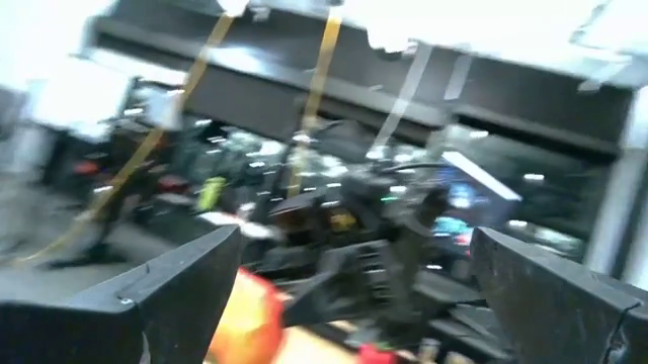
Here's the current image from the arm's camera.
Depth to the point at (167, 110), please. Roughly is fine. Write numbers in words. Nine feet.
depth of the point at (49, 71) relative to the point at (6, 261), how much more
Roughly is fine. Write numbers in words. Three feet.
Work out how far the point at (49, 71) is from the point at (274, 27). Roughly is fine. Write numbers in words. Seven feet.
